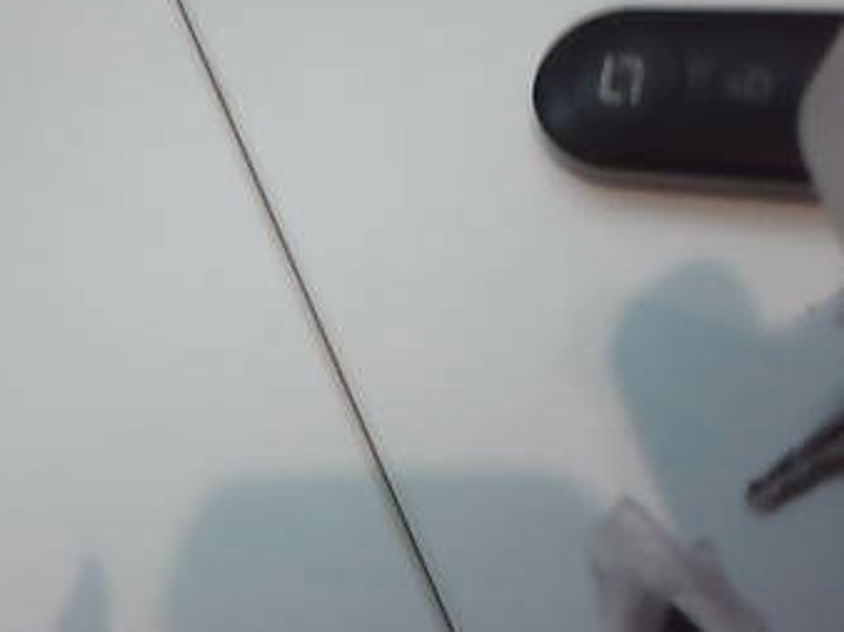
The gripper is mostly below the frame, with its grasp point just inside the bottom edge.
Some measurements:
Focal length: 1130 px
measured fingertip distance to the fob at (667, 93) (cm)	14.6
